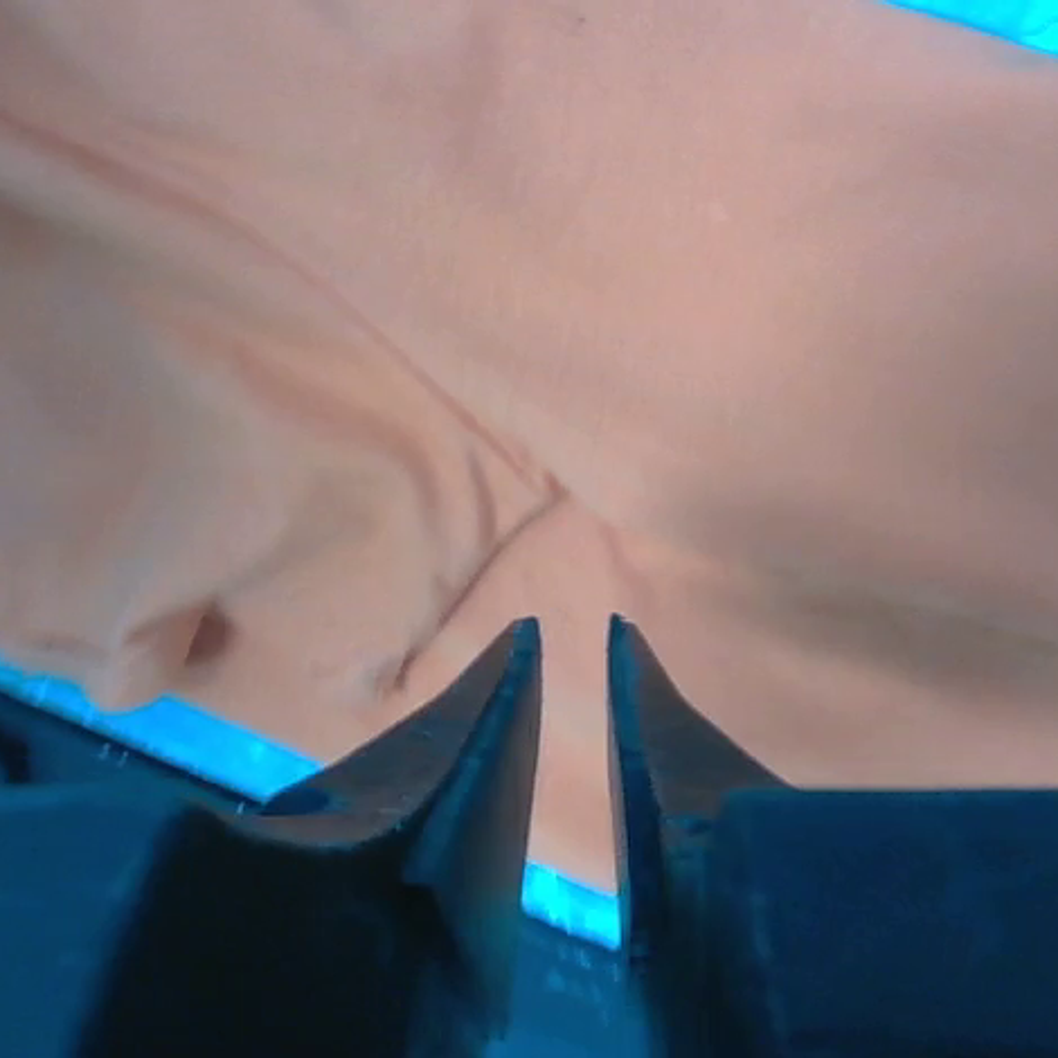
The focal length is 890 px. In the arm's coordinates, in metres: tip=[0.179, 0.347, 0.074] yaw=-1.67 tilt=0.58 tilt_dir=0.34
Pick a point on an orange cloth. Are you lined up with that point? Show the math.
Orange cloth: at (843, 338)
Spot straight below the gripper: (649, 532)
Gap right in the image ≈ 0.039 m
Gap up in the image ≈ 0.044 m
Image right, in the arm's axes = (cos(yaw), sin(yaw)) = (cos(-1.67), sin(-1.67)) = (-0.099, -0.995)
Image up, in the arm's axes = (-sin(yaw), cos(yaw)) = (0.995, -0.099)
Move = gap right · image right + gap up · image up = 0.039 · (-0.099, -0.995) + 0.044 · (0.995, -0.099) = (0.040, -0.043) m
Goal = tip + move = (0.179, 0.347) + (0.040, -0.043) = (0.219, 0.304) m
Distance to move = √(0.040² + (-0.043)²) = 0.059 m
Lined up (within 0.02 m)? 0.059 ≥ 0.02, so no
